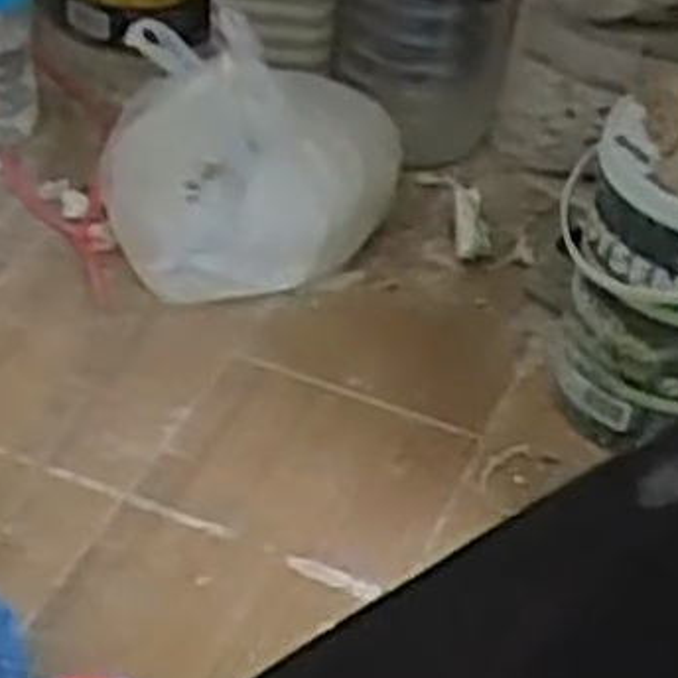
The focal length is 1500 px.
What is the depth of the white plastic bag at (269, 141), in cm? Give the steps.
Opposite edges: (99, 162), (401, 162)
True span ≈ 24.7 cm
Apparent span = 401 - 99 = 302 px
Distance = focal length * true span / apparent span = 1500 * 24.7 / 302 = 122.7 cm
